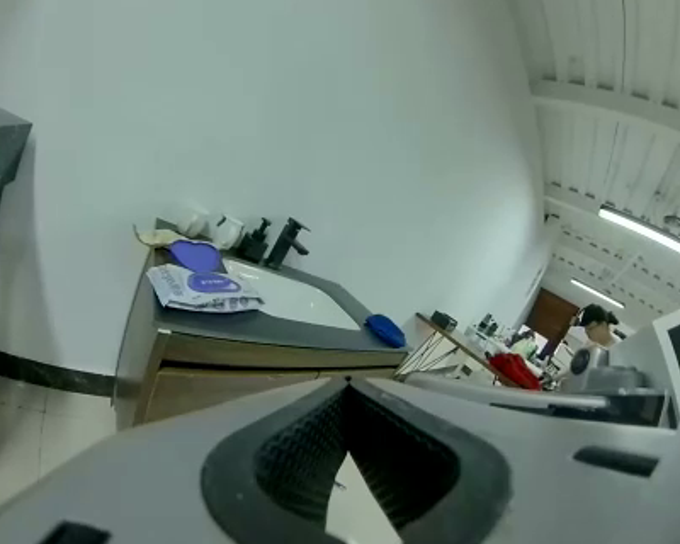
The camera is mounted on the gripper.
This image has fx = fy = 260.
how far between the pack near (208, 289) and the spot at (478, 157)
(in inches) Round it. Don't guess: give "not visible" if it isn't shown.
67 inches.
